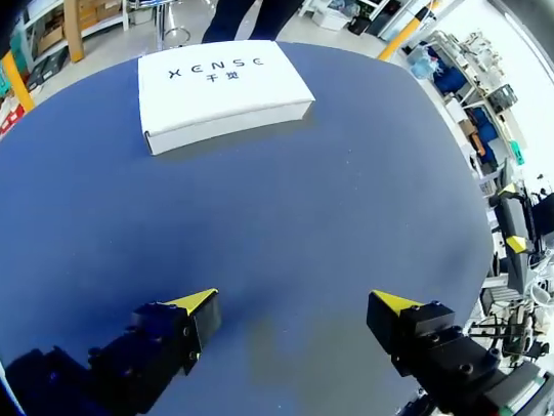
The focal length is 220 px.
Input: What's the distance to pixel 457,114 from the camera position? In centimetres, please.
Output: 244.1
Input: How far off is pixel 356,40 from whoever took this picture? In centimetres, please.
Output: 218.6
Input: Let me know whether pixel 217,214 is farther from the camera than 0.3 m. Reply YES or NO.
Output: NO
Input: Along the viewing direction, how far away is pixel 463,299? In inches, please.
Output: 11.3
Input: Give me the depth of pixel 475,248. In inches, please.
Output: 13.7
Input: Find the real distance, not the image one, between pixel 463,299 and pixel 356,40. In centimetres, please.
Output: 324.0
